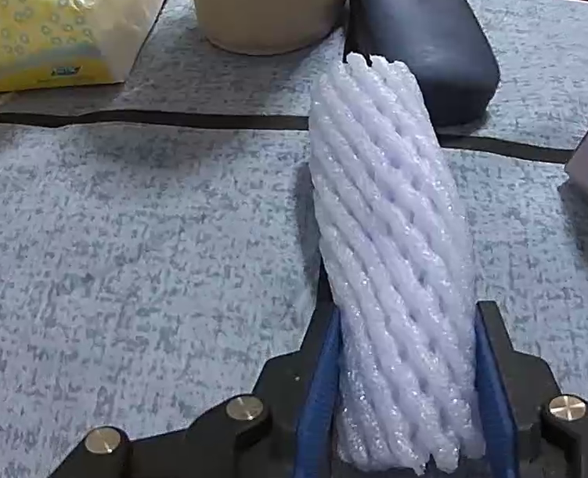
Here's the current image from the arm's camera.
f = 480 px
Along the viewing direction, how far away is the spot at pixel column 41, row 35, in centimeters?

About 16.5 cm

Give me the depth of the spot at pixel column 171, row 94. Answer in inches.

About 7.3 in

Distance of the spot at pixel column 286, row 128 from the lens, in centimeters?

About 17.2 cm

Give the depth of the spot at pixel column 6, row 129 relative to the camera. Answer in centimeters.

About 18.2 cm

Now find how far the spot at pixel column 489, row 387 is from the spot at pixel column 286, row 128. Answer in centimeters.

About 11.7 cm

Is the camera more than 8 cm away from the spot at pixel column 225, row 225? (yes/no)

Yes

